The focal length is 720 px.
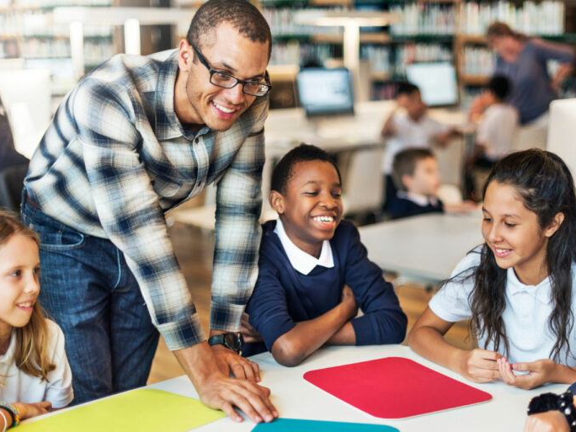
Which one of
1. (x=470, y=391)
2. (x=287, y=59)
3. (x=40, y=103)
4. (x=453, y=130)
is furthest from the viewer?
(x=287, y=59)

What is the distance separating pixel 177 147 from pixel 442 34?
21.2 feet

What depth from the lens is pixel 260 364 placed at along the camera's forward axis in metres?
1.48

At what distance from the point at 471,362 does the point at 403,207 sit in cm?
222

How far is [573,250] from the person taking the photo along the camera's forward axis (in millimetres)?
1452

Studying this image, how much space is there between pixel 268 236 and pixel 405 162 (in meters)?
2.22

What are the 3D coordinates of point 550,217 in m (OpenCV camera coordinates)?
(0.53, 0.00, 1.44)

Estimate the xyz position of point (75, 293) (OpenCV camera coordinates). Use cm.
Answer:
(-46, 17, 156)

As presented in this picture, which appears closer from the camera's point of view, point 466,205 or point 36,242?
point 36,242

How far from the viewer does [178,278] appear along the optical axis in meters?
1.35

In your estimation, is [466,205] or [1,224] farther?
[466,205]

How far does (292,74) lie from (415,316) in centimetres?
272

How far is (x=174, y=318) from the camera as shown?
133 cm

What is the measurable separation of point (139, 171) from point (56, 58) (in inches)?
185

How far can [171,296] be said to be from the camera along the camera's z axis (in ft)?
4.41

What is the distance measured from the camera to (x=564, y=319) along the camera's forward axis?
1.42 metres

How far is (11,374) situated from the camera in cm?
137

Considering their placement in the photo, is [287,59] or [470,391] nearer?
[470,391]

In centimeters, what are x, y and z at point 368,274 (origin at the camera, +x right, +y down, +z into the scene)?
(19, 14, 173)

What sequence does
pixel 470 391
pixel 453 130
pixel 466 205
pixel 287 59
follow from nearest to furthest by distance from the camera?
1. pixel 470 391
2. pixel 466 205
3. pixel 453 130
4. pixel 287 59

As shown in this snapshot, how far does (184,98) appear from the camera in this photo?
1.45 m

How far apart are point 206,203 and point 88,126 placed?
409 cm

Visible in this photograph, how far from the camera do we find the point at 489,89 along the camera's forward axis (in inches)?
230
